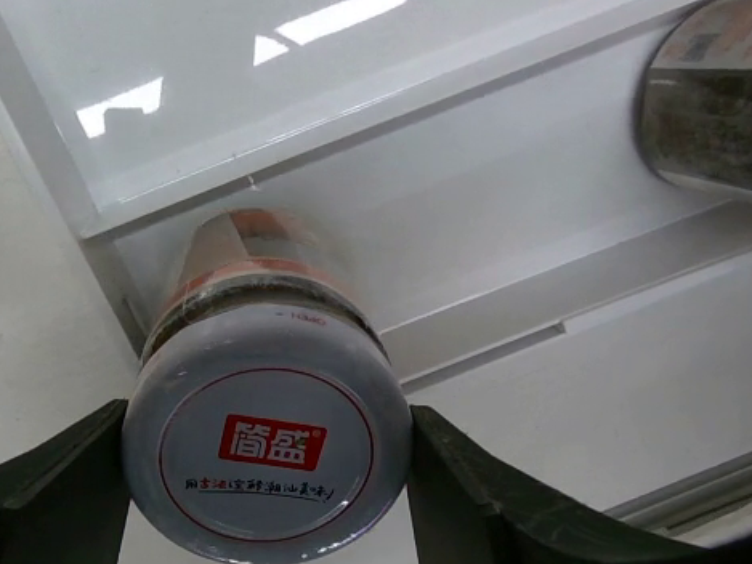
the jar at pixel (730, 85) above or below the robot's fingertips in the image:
above
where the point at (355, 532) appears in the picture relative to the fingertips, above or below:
below
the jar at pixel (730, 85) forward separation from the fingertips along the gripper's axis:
85 mm
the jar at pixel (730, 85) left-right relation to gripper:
right
